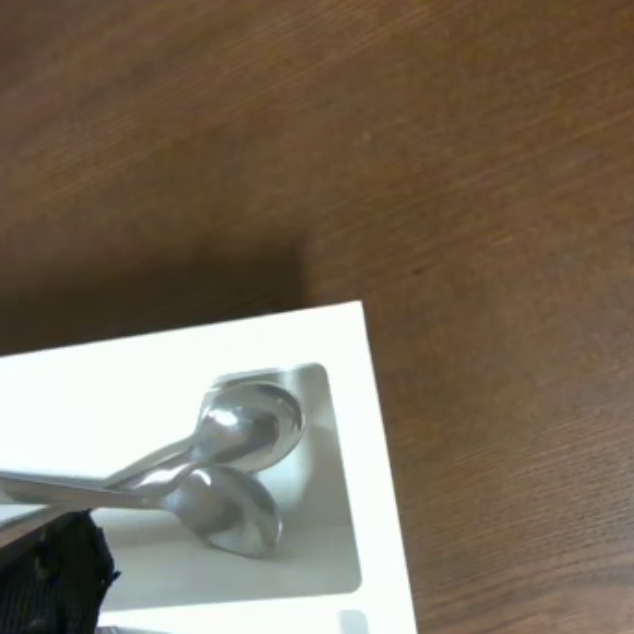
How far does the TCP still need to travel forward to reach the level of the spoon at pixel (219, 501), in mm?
145 millimetres in the pointing direction.
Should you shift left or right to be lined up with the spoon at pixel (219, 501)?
That's left.
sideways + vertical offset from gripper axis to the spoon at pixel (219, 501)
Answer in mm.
The alignment correction needed for the spoon at pixel (219, 501) in the gripper's own frame is 77 millimetres left and 118 millimetres down.
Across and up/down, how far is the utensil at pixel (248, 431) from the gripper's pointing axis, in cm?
It's 6.3 centimetres left and 8.6 centimetres down in the gripper's frame.
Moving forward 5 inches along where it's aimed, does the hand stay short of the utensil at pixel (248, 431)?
yes
